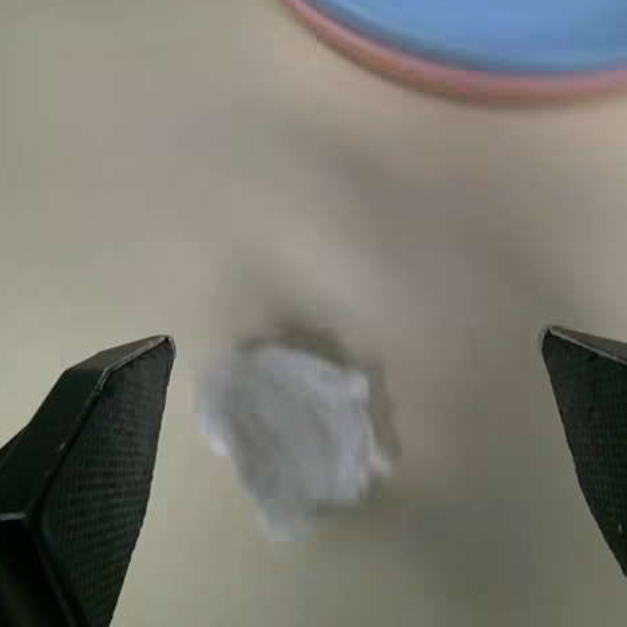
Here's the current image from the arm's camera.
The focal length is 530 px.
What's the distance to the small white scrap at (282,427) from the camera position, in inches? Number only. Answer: 5.8
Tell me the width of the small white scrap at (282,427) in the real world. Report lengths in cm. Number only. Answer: 4.4
